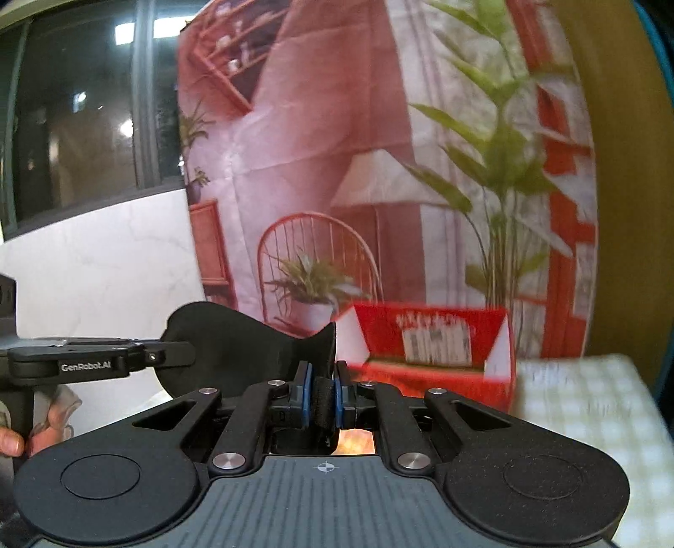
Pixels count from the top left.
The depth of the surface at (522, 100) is 46.0 centimetres.
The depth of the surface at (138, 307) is 117.5 centimetres.
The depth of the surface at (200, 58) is 86.6 centimetres.
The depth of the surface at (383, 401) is 8.5 centimetres.
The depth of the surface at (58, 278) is 93.0 centimetres.
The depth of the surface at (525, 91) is 44.9 centimetres.
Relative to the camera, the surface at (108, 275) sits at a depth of 107.5 centimetres.
